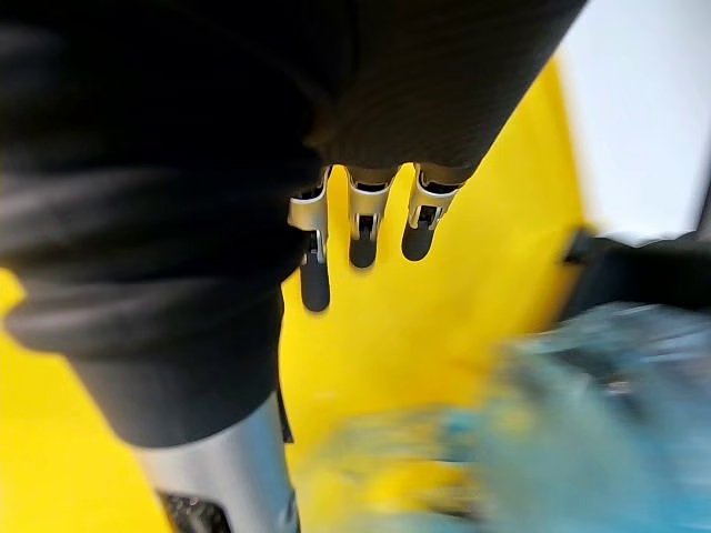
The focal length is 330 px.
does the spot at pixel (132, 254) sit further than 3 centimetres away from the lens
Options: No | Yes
Yes

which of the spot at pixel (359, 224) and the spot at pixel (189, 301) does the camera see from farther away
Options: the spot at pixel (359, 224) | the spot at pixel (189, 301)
the spot at pixel (359, 224)

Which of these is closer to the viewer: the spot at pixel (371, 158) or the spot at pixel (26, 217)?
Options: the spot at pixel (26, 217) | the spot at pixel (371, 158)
the spot at pixel (26, 217)

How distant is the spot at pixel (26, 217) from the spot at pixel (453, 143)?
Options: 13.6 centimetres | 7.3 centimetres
7.3 centimetres

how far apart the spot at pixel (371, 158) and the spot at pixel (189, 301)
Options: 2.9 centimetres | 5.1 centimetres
5.1 centimetres

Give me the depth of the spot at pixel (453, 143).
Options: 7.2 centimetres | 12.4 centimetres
7.2 centimetres

